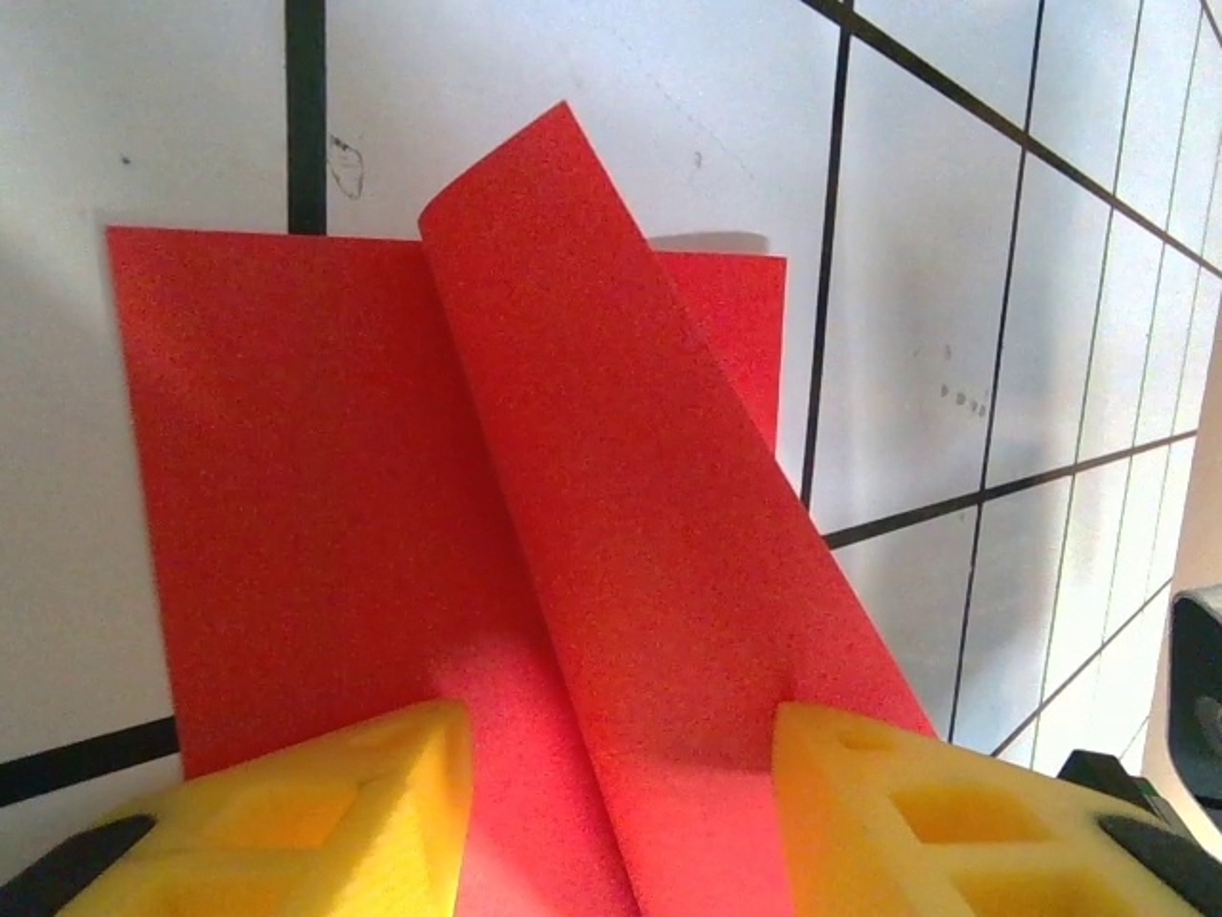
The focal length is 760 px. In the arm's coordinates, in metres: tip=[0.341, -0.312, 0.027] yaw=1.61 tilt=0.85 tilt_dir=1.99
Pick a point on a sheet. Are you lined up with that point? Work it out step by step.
Sheet: pixel (631, 478)
Going straight down, the gripper lands at: (618, 737)
Gap right in the picture ≈ -0.005 m
Gap up in the picture ≈ 0.034 m
Picture right, in the arm's axes = (cos(yaw), sin(yaw)) = (cos(1.61), sin(1.61)) = (-0.039, 0.999)
Picture up, in the arm's axes = (-sin(yaw), cos(yaw)) = (-0.999, -0.039)
Move = gap right × picture right + gap up × picture up = -0.005 × (-0.039, 0.999) + 0.034 × (-0.999, -0.039) = (-0.034, -0.006) m
New position = tip + move = (0.341, -0.312) + (-0.034, -0.006) = (0.307, -0.318) m
Length of the move = √((-0.034)² + (-0.006)²) = 0.035 m
Lined up (within 0.02 m)? 0.035 ≥ 0.02, so no
